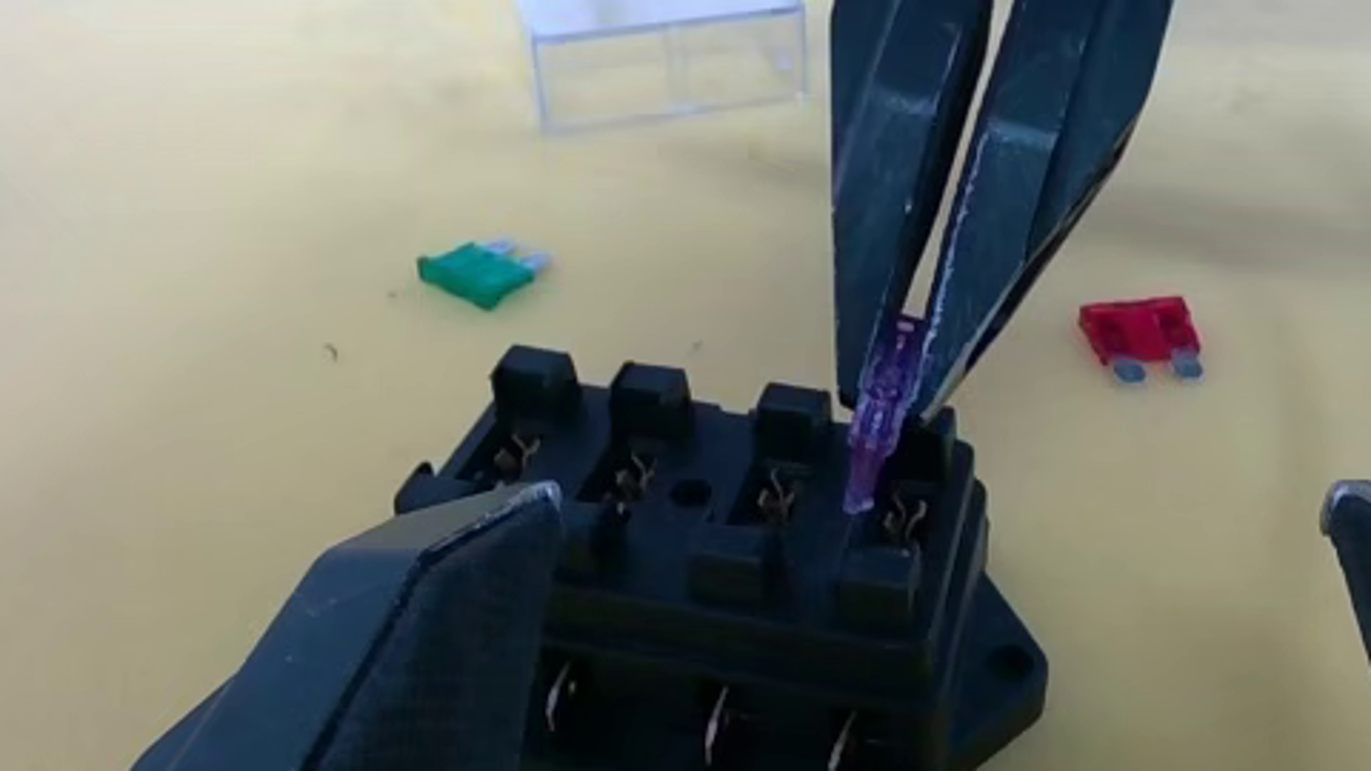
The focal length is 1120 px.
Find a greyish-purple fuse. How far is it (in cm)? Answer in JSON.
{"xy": [886, 421], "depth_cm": 12.3}
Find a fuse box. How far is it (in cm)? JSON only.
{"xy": [724, 606], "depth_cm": 12.2}
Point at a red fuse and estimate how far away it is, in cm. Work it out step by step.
Location: (1143, 329)
Endpoints: (1087, 342), (1198, 336)
Span in the image = sqrt((1198 - 1087)**2 + (342 - 336)**2) = 111 px
Real span ~ 2.1 cm
Depth = focal length * real span / span in the image = 1120 * 2.1 / 111 = 21.2 cm
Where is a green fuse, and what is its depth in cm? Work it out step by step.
Location: (472, 272)
Endpoints: (424, 281), (541, 271)
Span in the image = sqrt((541 - 424)**2 + (281 - 271)**2) = 117 px
Real span ~ 2.4 cm
Depth = focal length * real span / span in the image = 1120 * 2.4 / 117 = 23.0 cm
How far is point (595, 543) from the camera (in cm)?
12.5
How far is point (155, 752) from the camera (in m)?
0.061
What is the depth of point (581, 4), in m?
0.279
